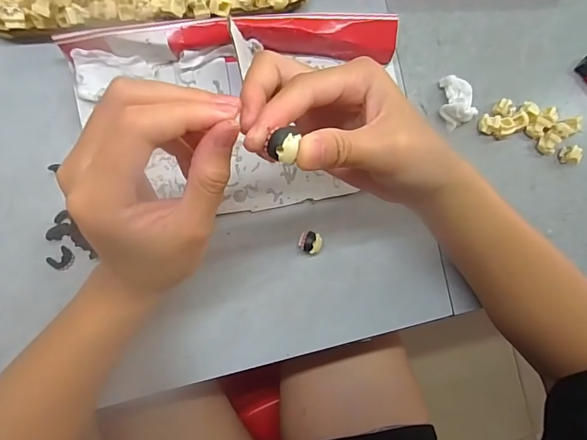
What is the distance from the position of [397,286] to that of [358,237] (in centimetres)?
5.3

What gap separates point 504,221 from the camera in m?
0.25

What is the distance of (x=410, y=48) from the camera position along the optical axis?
33.1cm

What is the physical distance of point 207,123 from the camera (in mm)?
174

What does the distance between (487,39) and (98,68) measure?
30.9cm

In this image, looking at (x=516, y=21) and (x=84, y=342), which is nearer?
(x=84, y=342)

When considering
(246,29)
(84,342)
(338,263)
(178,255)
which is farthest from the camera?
(338,263)

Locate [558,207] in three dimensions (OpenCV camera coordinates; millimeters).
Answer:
(228, -11, 336)

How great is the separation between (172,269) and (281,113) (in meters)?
0.10

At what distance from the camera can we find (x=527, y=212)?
1.102 feet

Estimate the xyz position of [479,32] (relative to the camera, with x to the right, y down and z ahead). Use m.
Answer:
(0.158, -0.158, 0.341)

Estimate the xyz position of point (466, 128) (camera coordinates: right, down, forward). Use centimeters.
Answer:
(14.5, -7.6, 33.5)

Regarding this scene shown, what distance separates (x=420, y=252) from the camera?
0.32 meters

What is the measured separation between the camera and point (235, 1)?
0.973 feet

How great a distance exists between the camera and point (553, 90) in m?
0.34

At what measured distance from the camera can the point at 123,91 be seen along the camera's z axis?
0.17 metres

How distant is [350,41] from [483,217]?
0.16 meters

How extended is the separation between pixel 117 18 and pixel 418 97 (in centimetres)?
23.0

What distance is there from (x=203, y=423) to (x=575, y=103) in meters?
0.50

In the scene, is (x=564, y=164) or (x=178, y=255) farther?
(x=564, y=164)

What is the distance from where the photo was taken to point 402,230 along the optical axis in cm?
32.1

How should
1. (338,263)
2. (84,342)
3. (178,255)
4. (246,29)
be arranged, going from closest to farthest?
(178,255) → (84,342) → (246,29) → (338,263)

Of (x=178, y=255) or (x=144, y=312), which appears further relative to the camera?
(x=144, y=312)
